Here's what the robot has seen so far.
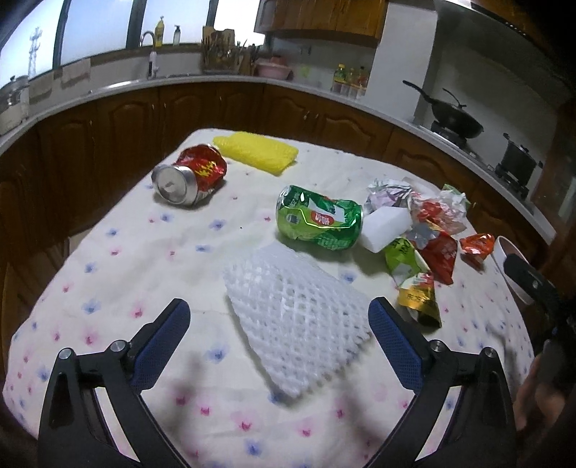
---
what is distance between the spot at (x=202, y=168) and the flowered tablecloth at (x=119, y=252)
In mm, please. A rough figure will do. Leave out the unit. 156
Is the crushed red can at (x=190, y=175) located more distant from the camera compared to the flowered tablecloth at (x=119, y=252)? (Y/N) Y
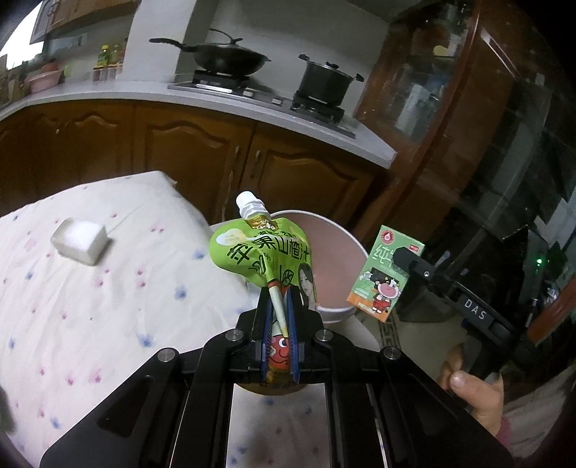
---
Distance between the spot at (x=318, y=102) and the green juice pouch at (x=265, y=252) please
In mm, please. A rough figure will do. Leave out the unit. 910
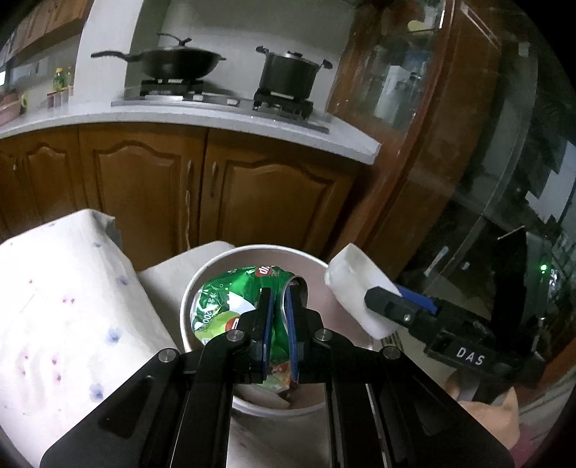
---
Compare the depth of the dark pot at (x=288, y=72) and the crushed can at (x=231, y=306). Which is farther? dark pot
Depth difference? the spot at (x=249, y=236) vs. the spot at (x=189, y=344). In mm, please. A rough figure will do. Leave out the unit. 589
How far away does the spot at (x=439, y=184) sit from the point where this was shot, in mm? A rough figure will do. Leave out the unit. 518
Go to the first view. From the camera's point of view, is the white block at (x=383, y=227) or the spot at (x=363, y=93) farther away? spot at (x=363, y=93)
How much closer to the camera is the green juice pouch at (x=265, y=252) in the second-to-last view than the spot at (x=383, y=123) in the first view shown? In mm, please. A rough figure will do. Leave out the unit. 732
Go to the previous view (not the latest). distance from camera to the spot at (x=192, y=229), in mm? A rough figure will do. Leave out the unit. 309
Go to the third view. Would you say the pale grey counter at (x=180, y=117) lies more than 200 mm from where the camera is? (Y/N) Y
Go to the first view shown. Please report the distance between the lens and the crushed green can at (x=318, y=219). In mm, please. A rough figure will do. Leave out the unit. 219
